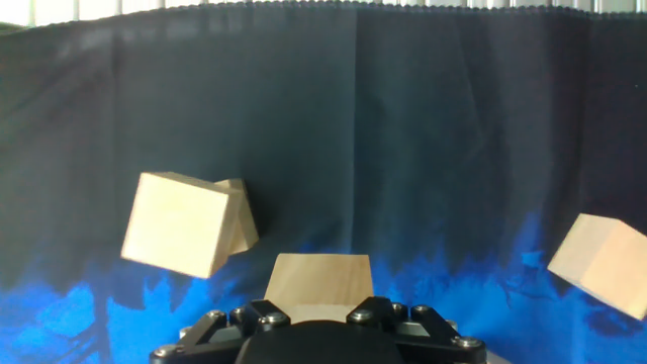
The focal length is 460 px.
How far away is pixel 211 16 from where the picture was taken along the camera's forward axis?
420 mm

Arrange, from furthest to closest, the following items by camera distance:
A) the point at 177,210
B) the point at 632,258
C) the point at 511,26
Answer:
the point at 511,26
the point at 632,258
the point at 177,210

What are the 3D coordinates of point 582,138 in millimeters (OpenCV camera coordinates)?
(235, -36, 421)

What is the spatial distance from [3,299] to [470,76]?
1.569 ft

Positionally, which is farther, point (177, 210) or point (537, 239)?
point (537, 239)

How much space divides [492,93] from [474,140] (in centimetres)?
4.6

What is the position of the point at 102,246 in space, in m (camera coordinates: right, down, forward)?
(-0.206, 0.063, 0.422)

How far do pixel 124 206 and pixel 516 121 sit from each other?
368 mm

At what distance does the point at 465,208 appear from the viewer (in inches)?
16.61

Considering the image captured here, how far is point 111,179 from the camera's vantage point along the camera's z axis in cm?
42.2

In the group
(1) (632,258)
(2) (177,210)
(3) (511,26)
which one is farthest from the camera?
(3) (511,26)

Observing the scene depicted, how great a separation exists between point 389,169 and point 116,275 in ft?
0.886

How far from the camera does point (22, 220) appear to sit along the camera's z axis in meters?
0.422

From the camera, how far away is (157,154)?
1.382 ft

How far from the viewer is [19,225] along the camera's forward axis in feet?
1.385

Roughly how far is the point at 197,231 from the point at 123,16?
0.236m

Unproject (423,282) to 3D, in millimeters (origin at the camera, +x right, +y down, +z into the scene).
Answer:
(89, 97, 423)

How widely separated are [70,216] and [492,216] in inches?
15.31

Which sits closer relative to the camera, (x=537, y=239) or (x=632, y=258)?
(x=632, y=258)

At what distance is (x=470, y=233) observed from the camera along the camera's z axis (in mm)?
422

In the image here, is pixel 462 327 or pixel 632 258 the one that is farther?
pixel 462 327

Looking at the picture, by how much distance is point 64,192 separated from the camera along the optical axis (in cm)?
42.2

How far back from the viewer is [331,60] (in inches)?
16.54
